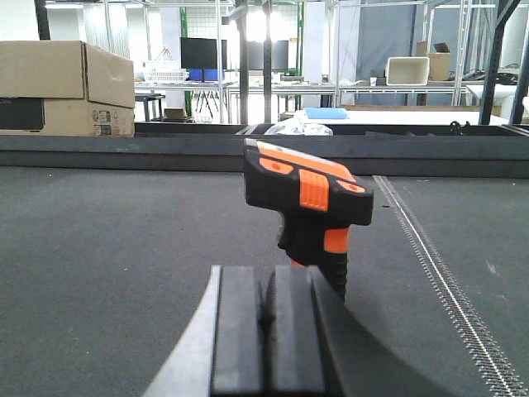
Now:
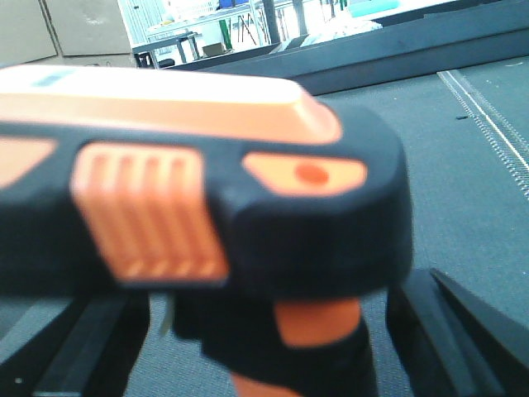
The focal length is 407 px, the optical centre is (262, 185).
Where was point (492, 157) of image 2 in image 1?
[400, 231]
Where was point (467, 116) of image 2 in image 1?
[389, 206]
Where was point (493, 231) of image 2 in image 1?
[396, 267]
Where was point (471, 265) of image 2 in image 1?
[383, 279]
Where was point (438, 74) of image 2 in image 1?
[373, 176]
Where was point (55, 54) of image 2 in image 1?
[82, 97]
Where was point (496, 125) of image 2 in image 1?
[405, 214]
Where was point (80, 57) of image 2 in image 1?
[98, 103]
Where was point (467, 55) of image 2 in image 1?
[393, 168]
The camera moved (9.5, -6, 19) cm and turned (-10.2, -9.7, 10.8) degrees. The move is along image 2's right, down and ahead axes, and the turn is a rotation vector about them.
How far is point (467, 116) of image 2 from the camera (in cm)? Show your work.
In image 1: (389, 206)
Lens distortion: small
With the camera's turn undone = (389, 206) rotated by (10.2, 9.7, -10.8) degrees = (466, 99)
Parallax in y = 99 - 116 = -17 px
Pixels from centre = 99 - 185 = -86 px
Depth = (focal length * move down - pixels from centre * move ahead) / parallax = (407 * (-6) - (-86) * 19) / (-17) = (-2442 - (-1634)) / (-17) = -808 / (-17) = 47.5 cm
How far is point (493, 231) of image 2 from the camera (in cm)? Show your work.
In image 1: (396, 267)
Lens distortion: small
With the camera's turn undone = (396, 267) rotated by (10.2, 9.7, -10.8) degrees = (482, 162)
Parallax in y = 162 - 231 = -69 px
Pixels from centre = 162 - 185 = -23 px
Depth = (focal length * move down - pixels from centre * move ahead) / parallax = (407 * (-6) - (-23) * 19) / (-69) = (-2442 - (-437)) / (-69) = -2005 / (-69) = 29.1 cm
